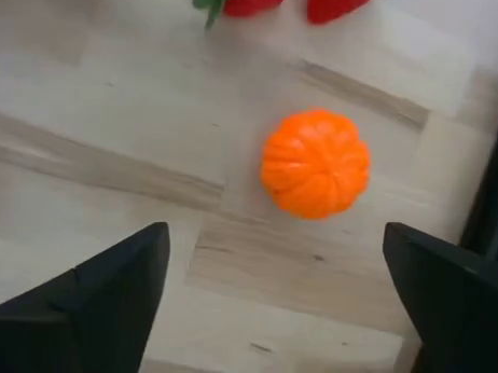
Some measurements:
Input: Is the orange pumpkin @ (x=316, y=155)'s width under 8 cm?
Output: Yep
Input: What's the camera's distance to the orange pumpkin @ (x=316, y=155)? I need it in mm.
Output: 154 mm
